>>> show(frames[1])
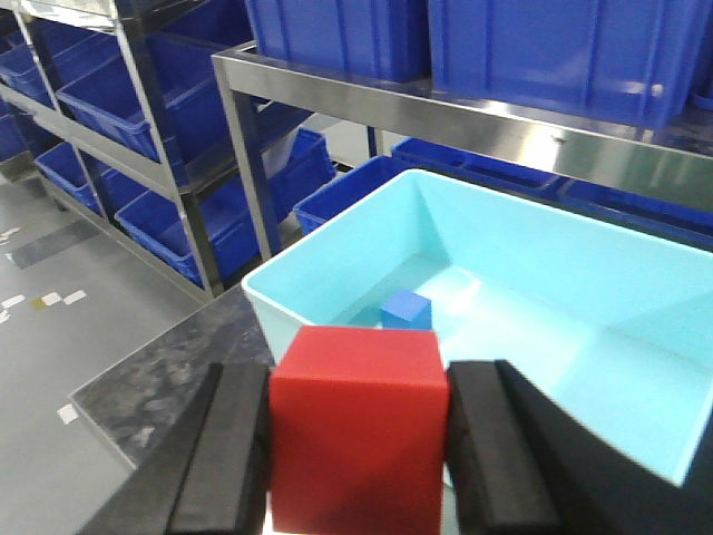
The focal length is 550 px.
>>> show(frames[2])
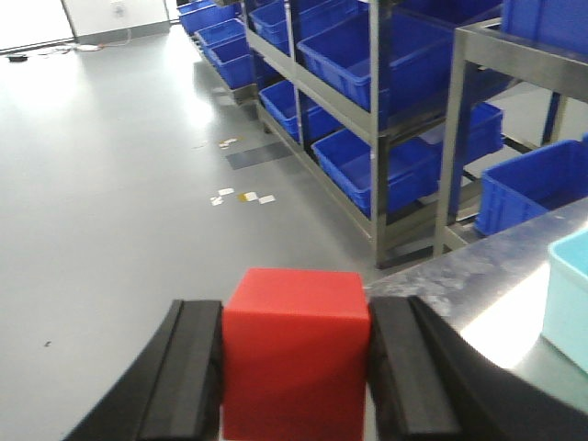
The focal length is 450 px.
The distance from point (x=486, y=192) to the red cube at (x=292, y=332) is 116.9 cm.
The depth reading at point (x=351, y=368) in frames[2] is 10.3 cm.
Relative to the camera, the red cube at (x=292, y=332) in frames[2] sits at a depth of 9.9 cm.
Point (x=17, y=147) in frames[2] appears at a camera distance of 268.1 cm.
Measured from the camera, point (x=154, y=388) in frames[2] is 8.0 cm away.
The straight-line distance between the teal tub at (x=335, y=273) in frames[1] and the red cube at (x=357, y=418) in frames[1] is 40.5 cm.
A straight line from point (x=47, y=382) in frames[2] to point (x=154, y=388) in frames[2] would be 151.0 cm long.
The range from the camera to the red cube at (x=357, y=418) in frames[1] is 10.5 cm.
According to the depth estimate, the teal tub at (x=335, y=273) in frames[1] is 50.9 cm from the camera.
